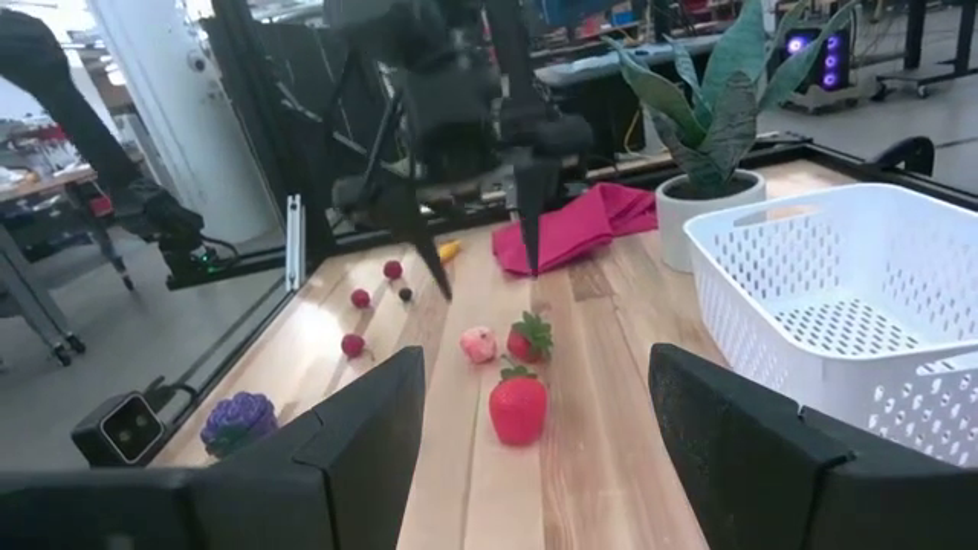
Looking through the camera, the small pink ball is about 42 centimeters away.
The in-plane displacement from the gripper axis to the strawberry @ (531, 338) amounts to 2 centimeters right and 13 centimeters down.
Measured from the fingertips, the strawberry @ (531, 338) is 29 centimeters away.
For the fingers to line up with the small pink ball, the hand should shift 2 centimeters left.
